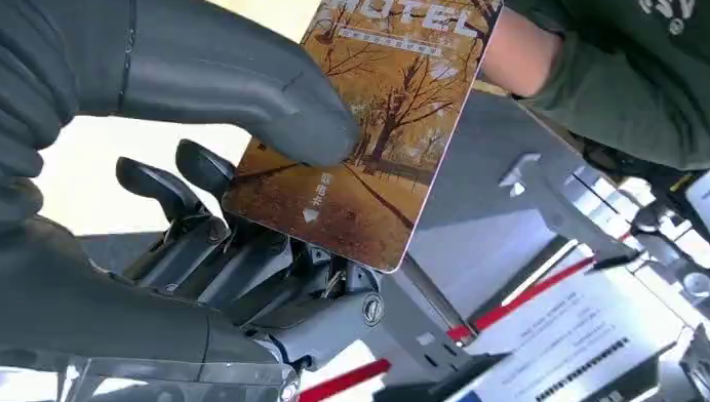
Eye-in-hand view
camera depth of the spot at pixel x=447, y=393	1.16m
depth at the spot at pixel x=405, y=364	1.27m
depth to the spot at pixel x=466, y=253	4.25m
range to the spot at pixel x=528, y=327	6.32m
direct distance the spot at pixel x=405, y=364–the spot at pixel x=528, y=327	5.72m
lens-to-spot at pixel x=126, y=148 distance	0.38m
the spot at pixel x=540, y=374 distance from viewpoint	6.04m
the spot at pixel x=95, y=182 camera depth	0.38m
